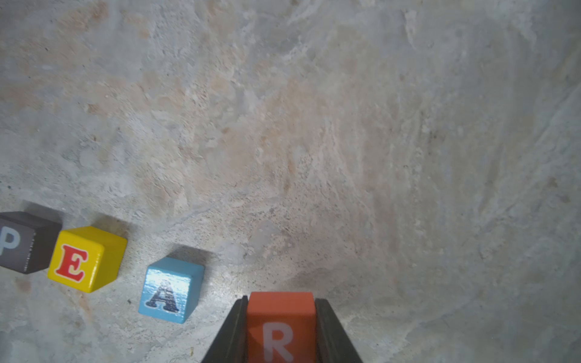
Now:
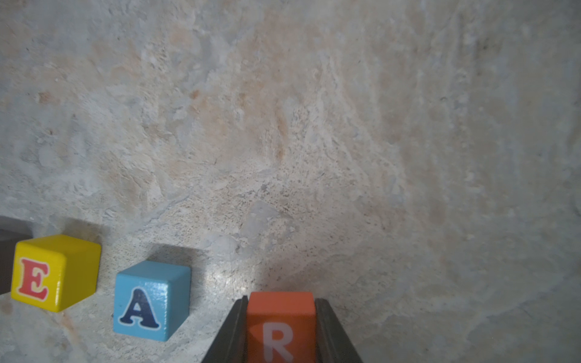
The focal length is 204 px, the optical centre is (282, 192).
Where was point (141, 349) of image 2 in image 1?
[150, 331]
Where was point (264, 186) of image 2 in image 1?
[272, 209]
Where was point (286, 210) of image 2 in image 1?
[286, 229]
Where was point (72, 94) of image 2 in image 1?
[119, 111]
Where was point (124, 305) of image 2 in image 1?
[151, 292]
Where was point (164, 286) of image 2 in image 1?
[188, 279]
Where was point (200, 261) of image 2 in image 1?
[213, 262]
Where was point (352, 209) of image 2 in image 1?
[335, 235]
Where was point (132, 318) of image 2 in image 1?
[156, 302]
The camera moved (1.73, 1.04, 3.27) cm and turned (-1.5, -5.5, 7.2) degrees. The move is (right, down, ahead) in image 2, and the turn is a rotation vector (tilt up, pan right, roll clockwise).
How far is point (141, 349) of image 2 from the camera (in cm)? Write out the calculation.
Same point in image 1: (150, 331)
Lens distortion: small, but non-square pixels can throw off triangulation
Depth by eye ≈ 12.0 cm
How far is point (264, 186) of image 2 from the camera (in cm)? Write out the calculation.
Same point in image 1: (272, 209)
Lens distortion: small
Corrected for the turn = (272, 209) rotated by (1.5, 5.5, -7.2) degrees = (293, 204)
Parallax in x = 293 − 264 = 29 px
Pixels from centre = 293 − 282 = 11 px
Depth = (focal length × move right − pixels from centre × move ahead) / parallax = (204 × 1.73 − 11 × 3.27) / 29 = (352.92 − 35.97) / 29 = 316.95 / 29 = 10.9 cm
